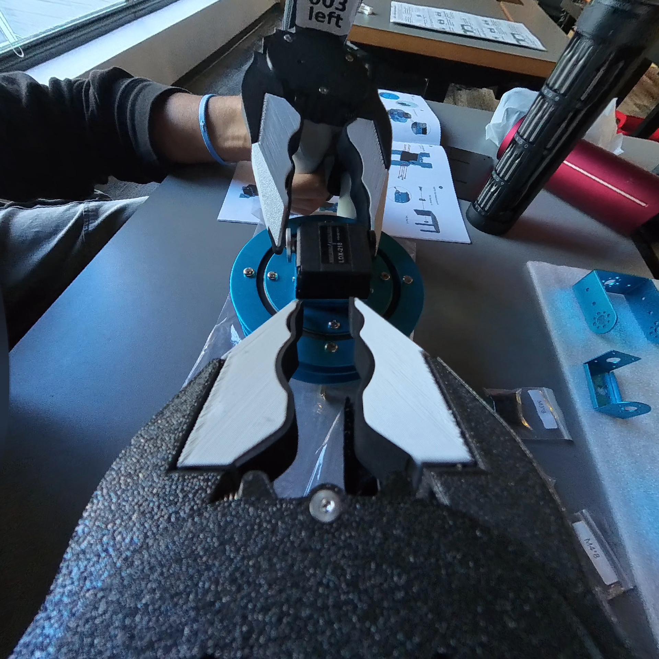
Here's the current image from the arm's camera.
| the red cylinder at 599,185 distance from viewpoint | 33.3 cm |
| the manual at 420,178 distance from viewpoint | 37.3 cm |
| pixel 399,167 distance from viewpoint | 38.0 cm |
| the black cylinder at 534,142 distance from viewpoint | 25.5 cm |
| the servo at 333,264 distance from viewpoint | 14.5 cm |
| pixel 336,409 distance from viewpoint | 20.6 cm |
